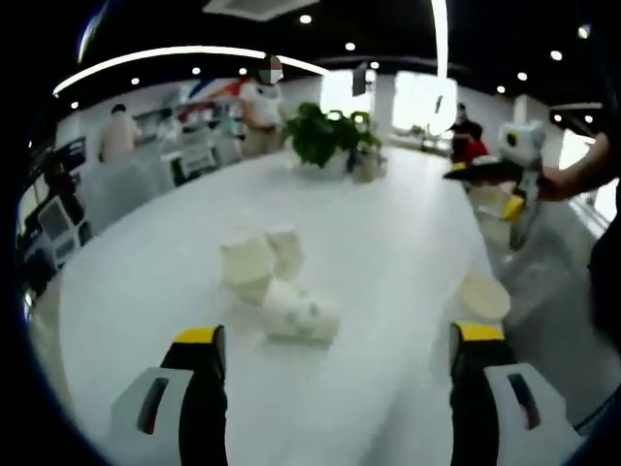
The depth at pixel (185,122) is 3.26 meters.
Looking through the camera, pixel (427,95) is about 3.84 meters away.
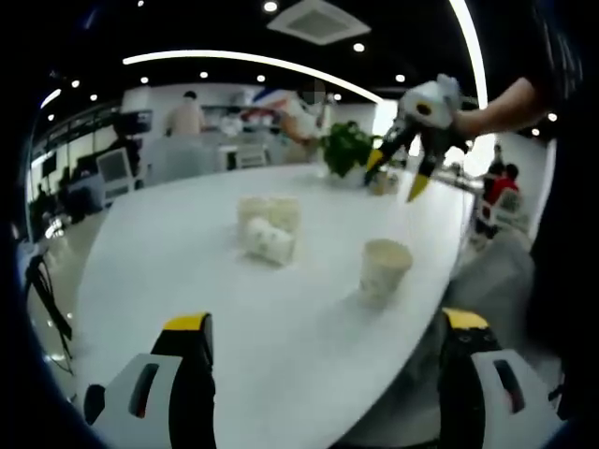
The depth at pixel (233,109) is 4.12 meters.
Looking through the camera, pixel (349,203) is about 0.73 meters away.
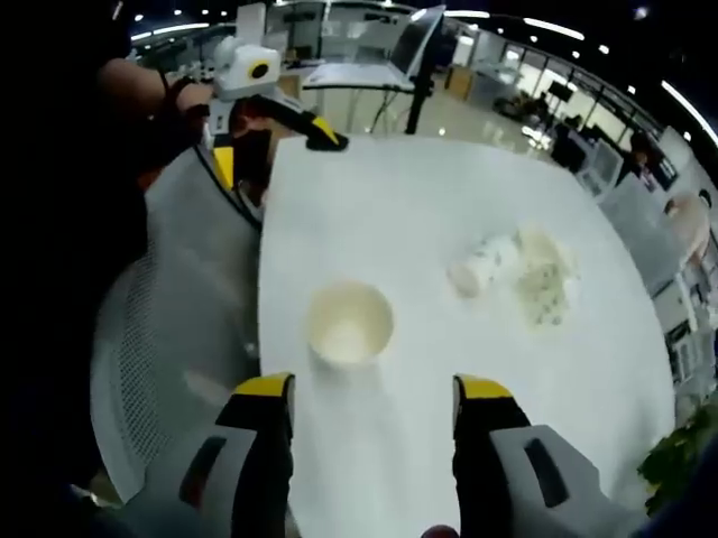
The depth at pixel (193,119) is 0.18 meters.
Looking through the camera, pixel (462,284) is about 0.31 meters away.
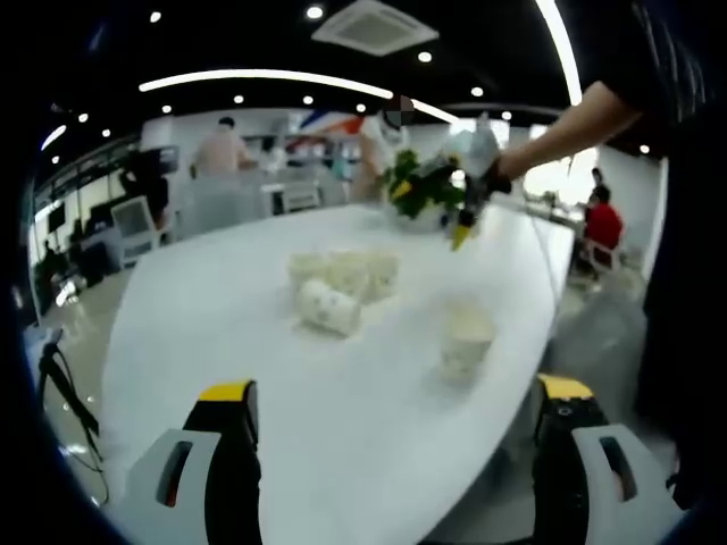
The depth at pixel (482,327) is 0.26 meters.
Looking through the camera, pixel (389,455) is about 0.20 meters away.
